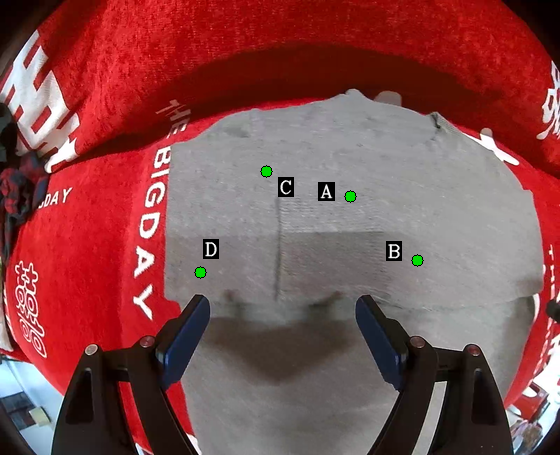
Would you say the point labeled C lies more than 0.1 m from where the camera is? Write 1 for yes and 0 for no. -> 1
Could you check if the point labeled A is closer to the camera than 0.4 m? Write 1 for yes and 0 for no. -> 1
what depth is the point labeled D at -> 0.169 m or so.
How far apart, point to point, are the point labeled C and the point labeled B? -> The distance is about 0.156 m.
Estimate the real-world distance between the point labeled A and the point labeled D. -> Just about 0.142 m.
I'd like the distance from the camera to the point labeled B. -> That's 0.156 m.
